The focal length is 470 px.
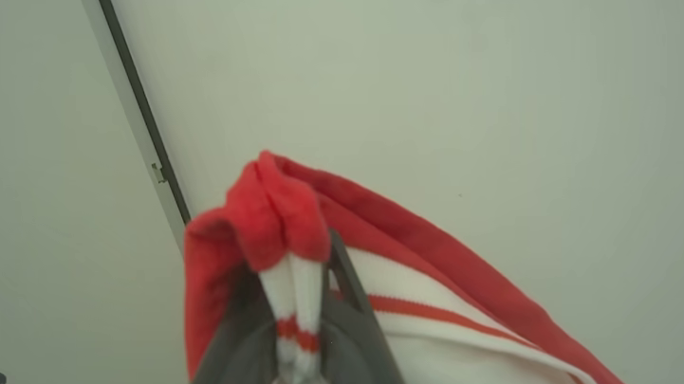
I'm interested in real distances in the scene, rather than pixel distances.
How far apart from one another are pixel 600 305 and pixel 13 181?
0.741 meters

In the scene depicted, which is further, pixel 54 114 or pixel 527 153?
pixel 54 114

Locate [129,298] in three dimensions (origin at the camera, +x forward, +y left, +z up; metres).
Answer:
(0.734, 0.348, -0.174)

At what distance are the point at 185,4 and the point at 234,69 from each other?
4.90 inches

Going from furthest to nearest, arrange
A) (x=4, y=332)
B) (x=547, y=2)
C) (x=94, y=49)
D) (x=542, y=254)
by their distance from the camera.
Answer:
1. (x=94, y=49)
2. (x=4, y=332)
3. (x=542, y=254)
4. (x=547, y=2)

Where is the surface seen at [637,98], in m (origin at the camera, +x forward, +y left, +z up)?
(0.408, -0.253, 0.080)

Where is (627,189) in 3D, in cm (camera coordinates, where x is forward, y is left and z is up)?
(43.6, -26.4, 0.2)

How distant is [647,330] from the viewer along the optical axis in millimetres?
466

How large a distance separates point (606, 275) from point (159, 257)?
65.9 centimetres

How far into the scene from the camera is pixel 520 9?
43.9 cm

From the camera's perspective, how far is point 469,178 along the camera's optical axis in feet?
1.732

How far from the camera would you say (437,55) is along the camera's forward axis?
50.1 cm

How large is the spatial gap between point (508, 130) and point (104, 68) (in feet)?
1.980

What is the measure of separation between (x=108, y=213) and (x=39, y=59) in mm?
240

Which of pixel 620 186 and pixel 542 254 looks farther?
pixel 542 254

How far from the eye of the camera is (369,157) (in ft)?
1.978

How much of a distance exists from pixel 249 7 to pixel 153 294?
0.483 meters

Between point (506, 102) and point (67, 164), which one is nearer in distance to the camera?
point (506, 102)

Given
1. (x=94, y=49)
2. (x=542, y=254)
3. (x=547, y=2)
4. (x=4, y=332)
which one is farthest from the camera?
(x=94, y=49)

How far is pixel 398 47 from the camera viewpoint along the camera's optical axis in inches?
20.65

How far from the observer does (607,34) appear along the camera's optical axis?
15.95 inches

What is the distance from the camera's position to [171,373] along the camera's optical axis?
0.779m

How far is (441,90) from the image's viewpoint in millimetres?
512
